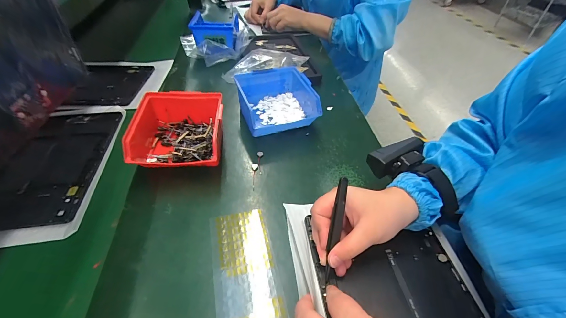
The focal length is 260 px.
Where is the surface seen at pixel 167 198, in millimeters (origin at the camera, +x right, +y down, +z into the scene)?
(-158, 54, 354)

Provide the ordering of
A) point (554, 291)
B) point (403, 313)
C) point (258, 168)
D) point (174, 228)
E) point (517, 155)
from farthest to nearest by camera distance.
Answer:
point (258, 168), point (174, 228), point (403, 313), point (517, 155), point (554, 291)

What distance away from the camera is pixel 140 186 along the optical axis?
0.37 metres

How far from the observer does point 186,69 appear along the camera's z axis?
0.62 metres

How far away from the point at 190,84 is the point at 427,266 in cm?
53.4

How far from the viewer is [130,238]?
0.31 metres

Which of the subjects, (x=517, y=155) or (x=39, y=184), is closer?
(x=517, y=155)

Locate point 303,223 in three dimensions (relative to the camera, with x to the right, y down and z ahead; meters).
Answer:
(0.027, 0.083, 0.331)

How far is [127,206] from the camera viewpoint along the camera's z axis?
34.3cm

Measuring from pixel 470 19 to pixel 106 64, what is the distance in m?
2.62

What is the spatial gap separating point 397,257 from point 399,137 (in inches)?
49.96

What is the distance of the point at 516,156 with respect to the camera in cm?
23.8

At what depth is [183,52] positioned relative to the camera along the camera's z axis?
66.0cm

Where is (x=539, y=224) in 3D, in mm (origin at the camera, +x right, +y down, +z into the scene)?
(196, 50, 199)

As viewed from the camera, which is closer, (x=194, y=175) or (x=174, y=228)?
(x=174, y=228)

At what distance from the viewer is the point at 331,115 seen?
498mm

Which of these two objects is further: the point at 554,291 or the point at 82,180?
the point at 82,180

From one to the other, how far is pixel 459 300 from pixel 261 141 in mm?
334

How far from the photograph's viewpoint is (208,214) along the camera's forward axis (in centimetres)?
33.9

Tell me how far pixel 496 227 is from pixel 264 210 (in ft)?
0.80

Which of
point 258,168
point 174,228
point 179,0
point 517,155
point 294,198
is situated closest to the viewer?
point 517,155

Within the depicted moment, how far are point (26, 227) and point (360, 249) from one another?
0.41 meters

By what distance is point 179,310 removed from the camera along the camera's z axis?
0.858 feet
